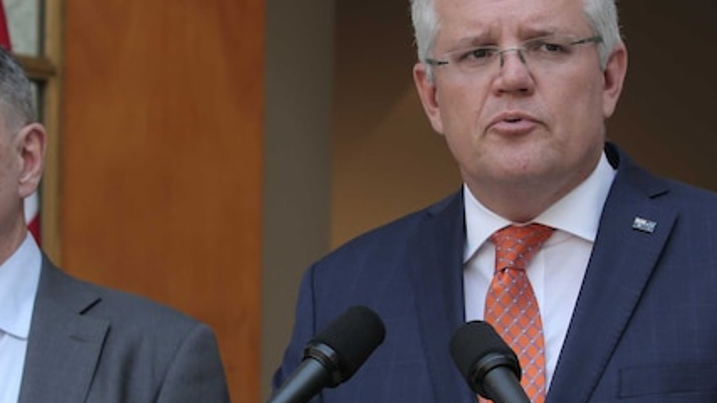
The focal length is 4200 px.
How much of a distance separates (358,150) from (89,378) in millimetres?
11870

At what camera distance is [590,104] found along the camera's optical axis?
5.57 meters

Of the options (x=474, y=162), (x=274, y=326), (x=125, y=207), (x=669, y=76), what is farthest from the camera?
(x=669, y=76)

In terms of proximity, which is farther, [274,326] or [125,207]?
[274,326]

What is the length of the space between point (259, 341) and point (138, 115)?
957 millimetres

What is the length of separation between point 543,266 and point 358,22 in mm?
11417

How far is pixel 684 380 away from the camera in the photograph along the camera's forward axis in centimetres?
518

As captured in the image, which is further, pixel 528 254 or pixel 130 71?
pixel 130 71

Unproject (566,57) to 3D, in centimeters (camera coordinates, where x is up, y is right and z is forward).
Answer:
(19, 27, 554)

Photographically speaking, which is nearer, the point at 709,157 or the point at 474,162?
the point at 474,162

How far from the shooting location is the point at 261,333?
1168cm

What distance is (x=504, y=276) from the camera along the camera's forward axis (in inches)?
220

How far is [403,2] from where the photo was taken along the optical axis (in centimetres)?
1644

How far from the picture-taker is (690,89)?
2004 centimetres

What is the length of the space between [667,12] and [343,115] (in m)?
2.53

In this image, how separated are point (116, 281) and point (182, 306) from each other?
15.9 inches

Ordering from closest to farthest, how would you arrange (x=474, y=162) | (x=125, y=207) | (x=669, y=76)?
(x=474, y=162) < (x=125, y=207) < (x=669, y=76)

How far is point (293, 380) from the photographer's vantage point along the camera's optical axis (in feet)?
14.7

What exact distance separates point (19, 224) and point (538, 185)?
5.15ft

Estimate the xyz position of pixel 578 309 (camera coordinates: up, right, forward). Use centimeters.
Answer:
(-14, 28, 535)

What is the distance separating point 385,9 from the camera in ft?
55.3

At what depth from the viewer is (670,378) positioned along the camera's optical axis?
5.20 metres

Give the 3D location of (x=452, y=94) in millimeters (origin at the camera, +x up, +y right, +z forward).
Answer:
(141, 124, 5561)
